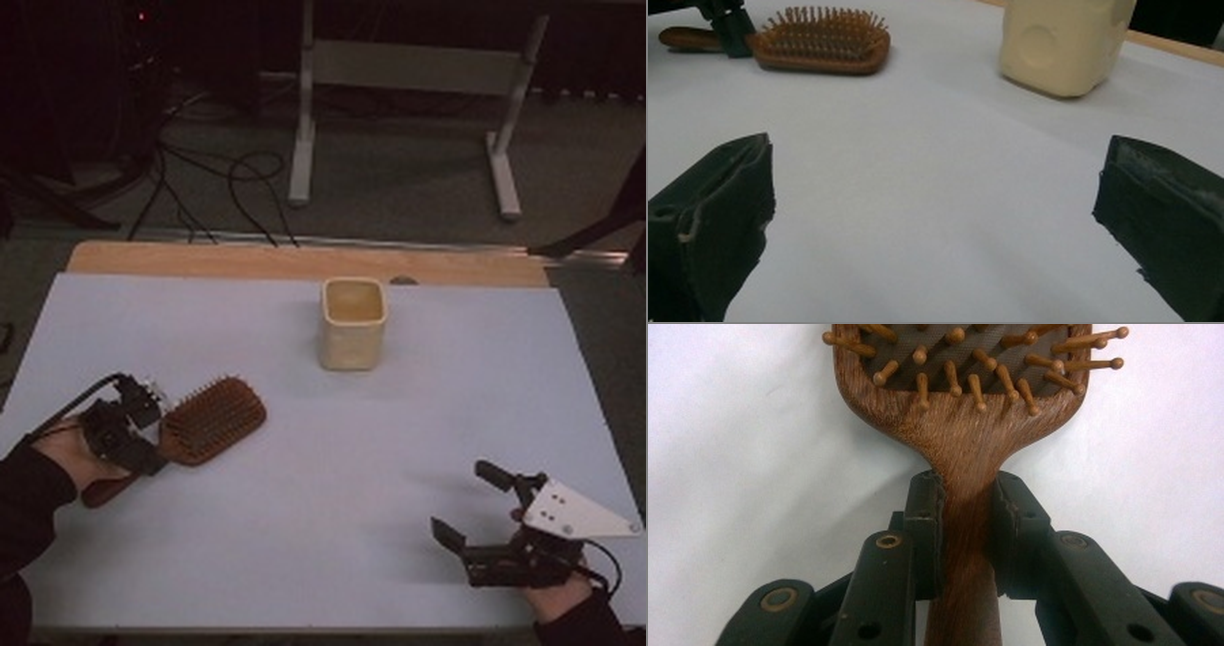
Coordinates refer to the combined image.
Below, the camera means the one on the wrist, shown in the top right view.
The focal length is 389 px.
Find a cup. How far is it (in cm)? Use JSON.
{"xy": [1069, 8], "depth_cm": 27.3}
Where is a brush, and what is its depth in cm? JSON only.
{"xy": [821, 41], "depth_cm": 35.8}
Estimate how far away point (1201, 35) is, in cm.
145.2
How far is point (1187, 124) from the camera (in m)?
0.29
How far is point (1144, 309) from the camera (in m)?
0.17
